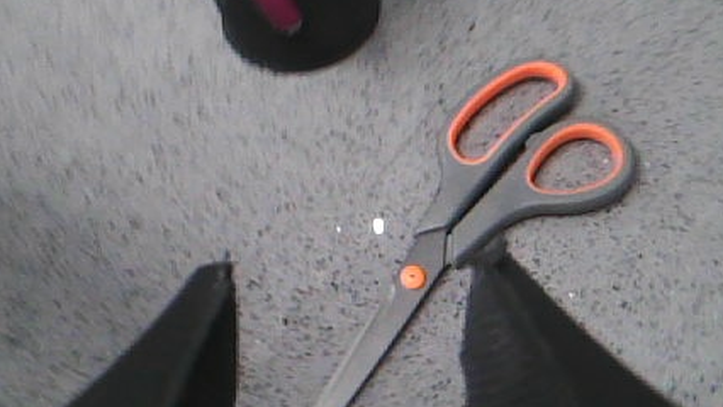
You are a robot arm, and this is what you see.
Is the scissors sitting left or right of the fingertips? right
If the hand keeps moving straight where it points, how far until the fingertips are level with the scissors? 0.220m
